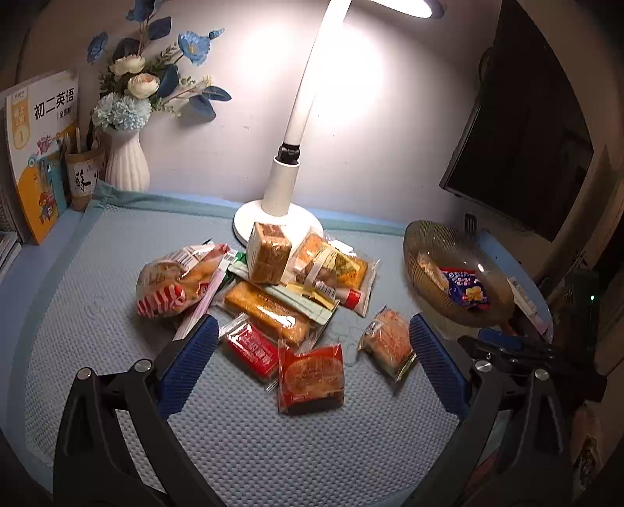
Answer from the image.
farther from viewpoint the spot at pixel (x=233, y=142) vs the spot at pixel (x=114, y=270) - The spot at pixel (x=233, y=142)
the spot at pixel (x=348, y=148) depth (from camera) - 45.0 centimetres
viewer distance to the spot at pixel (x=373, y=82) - 36.3 centimetres
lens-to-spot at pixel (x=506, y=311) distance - 32.4 centimetres
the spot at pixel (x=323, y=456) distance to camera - 16.6 centimetres
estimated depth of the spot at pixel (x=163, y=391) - 5.7 centimetres
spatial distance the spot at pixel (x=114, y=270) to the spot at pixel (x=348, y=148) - 46.2 centimetres
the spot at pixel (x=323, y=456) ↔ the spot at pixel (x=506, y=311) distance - 38.9 centimetres
